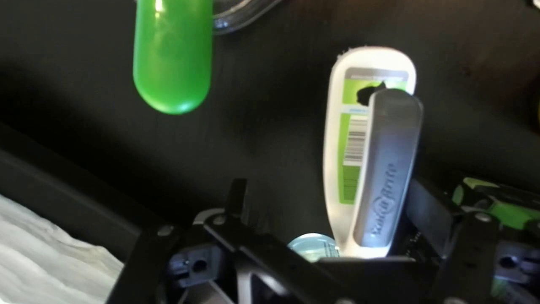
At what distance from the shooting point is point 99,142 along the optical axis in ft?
0.62

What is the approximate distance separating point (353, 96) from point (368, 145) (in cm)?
3.5

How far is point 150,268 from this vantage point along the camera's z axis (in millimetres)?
91

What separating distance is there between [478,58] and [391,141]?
0.10 meters

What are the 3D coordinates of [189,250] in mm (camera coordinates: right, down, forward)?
(-29, 35, 110)

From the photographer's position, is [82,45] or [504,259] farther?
[82,45]

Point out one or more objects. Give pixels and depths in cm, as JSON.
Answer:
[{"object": "brush", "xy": [390, 169], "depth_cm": 11.9}, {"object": "green spoon", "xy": [173, 55], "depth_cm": 8.6}]

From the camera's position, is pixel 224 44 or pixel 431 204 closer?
pixel 431 204

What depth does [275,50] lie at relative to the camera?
166 millimetres

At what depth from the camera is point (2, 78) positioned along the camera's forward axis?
0.573 feet

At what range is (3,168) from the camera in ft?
0.51

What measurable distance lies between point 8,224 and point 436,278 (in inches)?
7.46

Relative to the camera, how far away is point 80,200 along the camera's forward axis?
0.17m

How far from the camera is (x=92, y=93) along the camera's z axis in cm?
17.7

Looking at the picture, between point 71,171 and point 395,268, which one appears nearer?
point 395,268

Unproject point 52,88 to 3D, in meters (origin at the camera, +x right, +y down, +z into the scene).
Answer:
(-0.125, -0.037, 0.177)

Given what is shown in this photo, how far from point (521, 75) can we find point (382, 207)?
0.12 m

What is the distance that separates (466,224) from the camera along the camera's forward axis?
4.38 inches
